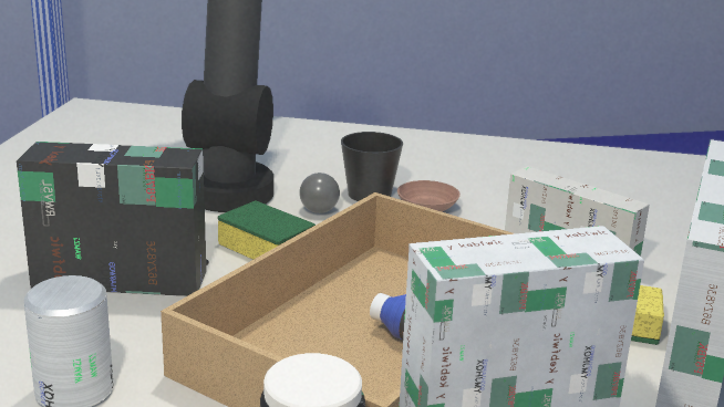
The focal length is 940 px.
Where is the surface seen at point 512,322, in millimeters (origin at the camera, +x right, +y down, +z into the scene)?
(112, 89, 708)

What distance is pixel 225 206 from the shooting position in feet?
4.287

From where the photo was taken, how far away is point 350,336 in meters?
1.022

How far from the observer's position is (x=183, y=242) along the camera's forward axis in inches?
42.01

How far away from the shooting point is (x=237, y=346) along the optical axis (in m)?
0.868

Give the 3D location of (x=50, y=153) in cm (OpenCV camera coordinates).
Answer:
(-35.1, -5.7, 105.6)

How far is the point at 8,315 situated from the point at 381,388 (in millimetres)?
428

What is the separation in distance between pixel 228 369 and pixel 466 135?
2.854 feet

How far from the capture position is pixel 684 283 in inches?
33.99

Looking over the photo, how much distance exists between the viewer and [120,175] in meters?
1.036

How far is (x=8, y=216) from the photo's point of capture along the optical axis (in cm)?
127.7

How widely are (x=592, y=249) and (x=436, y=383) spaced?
0.159 m

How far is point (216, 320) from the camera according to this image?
98.2 cm

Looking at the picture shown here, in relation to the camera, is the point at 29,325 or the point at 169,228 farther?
the point at 169,228

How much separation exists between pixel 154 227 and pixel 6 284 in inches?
7.93
